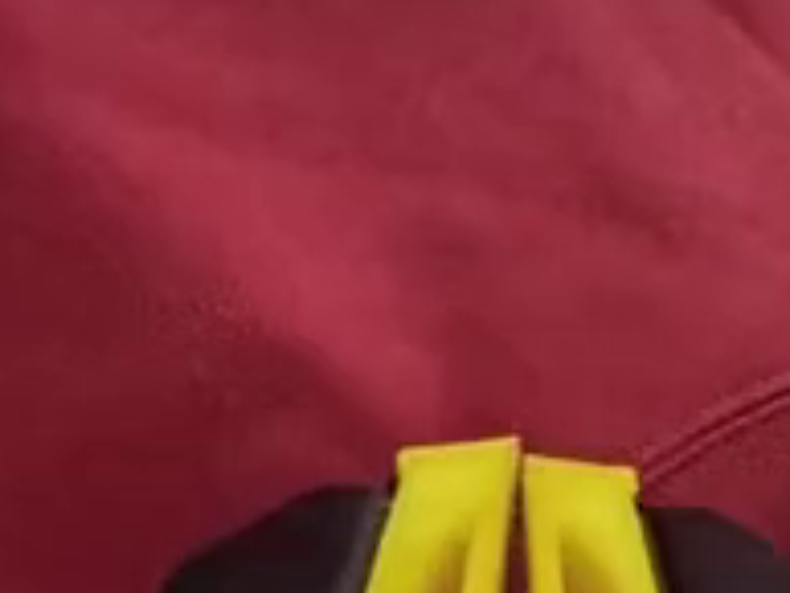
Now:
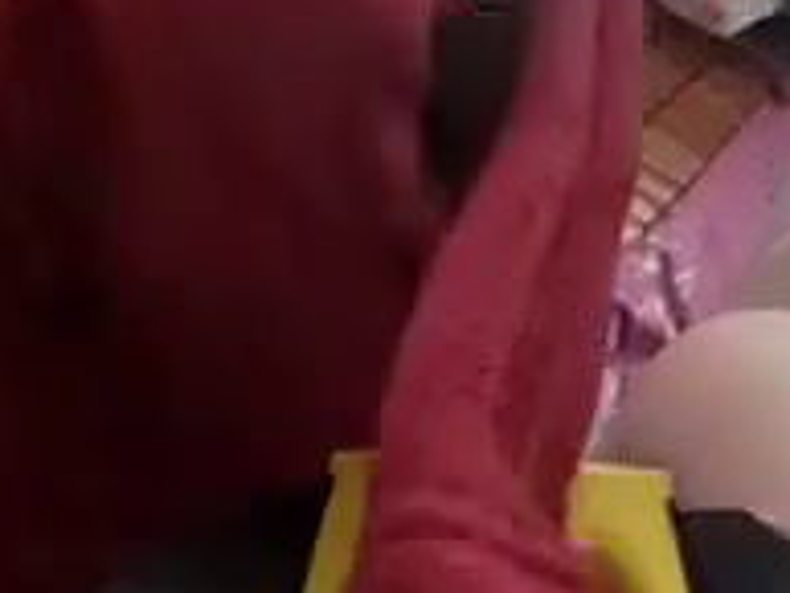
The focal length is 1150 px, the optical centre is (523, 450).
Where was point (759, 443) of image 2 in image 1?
out of view
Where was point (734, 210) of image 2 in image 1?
out of view
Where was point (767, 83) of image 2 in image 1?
out of view
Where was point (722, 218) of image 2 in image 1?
out of view
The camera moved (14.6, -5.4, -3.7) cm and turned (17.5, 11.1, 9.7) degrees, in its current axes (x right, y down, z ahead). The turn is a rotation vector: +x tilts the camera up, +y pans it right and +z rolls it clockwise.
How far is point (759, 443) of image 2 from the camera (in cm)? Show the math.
In image 1: out of view, so can't triangulate
Depth ~ 40.6 cm
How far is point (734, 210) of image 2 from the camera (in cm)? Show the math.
In image 1: out of view, so can't triangulate
Depth ~ 62.4 cm
